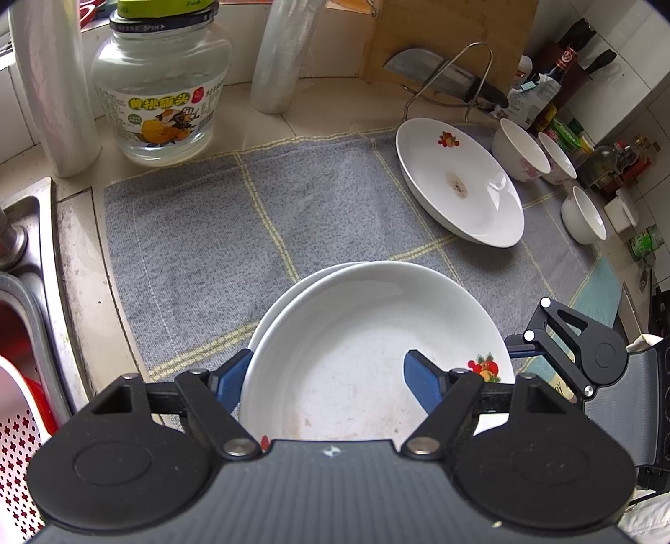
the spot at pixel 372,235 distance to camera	25cm
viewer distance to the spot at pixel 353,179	28cm
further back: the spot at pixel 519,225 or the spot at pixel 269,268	The spot at pixel 519,225
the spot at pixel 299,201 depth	26cm
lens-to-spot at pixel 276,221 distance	24cm
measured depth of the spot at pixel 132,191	21cm
